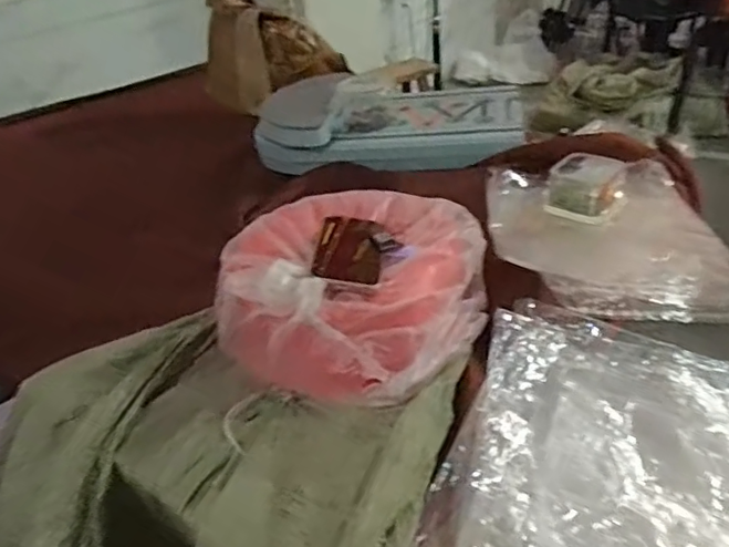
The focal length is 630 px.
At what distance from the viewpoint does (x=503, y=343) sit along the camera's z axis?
0.64 m

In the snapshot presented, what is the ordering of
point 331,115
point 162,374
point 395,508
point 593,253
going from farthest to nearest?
point 331,115 → point 593,253 → point 162,374 → point 395,508

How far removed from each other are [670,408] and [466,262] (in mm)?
248

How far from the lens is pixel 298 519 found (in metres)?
0.57

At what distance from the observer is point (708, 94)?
2.29 m

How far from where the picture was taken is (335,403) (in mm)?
659

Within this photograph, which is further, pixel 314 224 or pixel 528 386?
pixel 314 224

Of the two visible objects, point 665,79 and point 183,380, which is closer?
point 183,380

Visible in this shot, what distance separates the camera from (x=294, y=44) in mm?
1325

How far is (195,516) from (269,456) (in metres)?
0.09

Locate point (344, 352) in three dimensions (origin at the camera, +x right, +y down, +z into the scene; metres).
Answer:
(-0.019, 0.075, 0.599)

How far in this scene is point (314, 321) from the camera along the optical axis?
1.963 ft

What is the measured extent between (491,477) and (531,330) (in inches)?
6.49

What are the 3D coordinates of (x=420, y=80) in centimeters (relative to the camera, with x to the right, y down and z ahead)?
(19.3, -66.1, 219.2)

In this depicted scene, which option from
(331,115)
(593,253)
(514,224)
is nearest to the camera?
(593,253)

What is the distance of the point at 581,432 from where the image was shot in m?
0.57

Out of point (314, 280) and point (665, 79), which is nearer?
point (314, 280)

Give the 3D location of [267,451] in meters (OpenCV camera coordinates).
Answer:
(-0.099, 0.181, 0.636)

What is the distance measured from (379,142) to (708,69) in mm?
1699

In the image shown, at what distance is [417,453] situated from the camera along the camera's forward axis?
0.60m

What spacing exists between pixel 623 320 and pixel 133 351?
585 mm

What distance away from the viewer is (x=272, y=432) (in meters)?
0.66

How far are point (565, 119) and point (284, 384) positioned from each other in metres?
2.07
